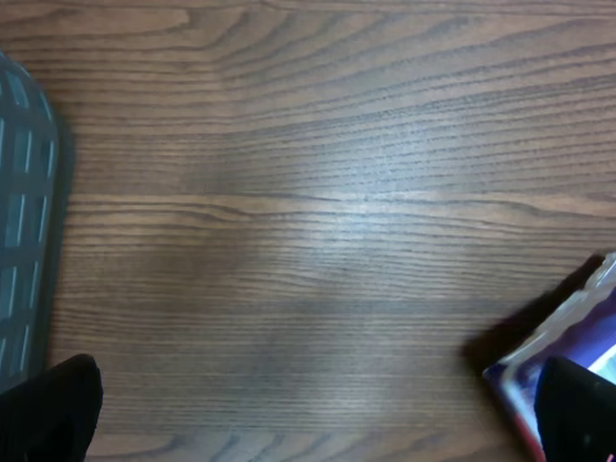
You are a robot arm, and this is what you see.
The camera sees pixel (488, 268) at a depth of 28 centimetres.
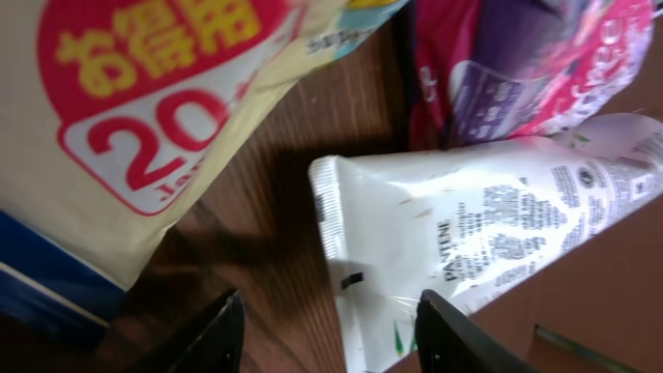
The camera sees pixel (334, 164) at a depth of 9 centimetres.
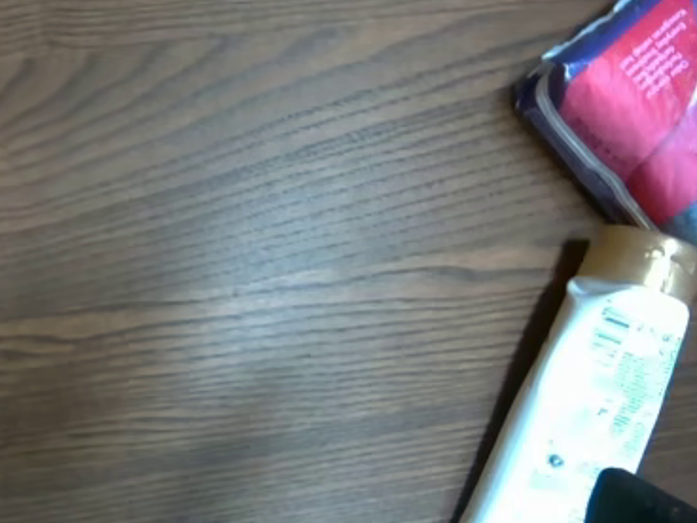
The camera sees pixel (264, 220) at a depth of 30 centimetres.
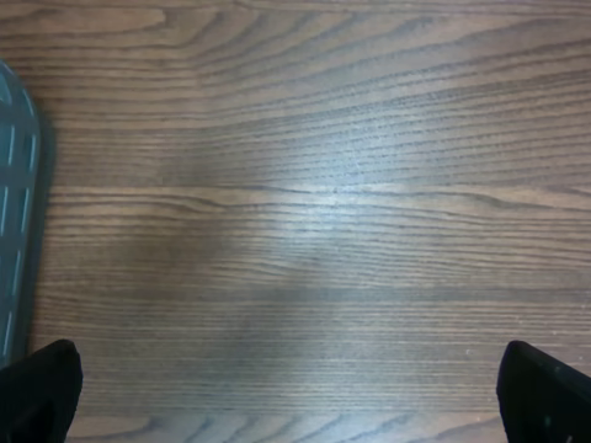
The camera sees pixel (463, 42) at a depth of 29 centimetres.
